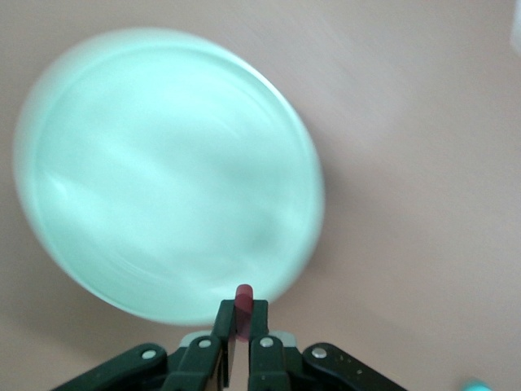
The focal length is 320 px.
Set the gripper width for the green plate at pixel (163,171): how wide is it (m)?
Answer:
0.234 m
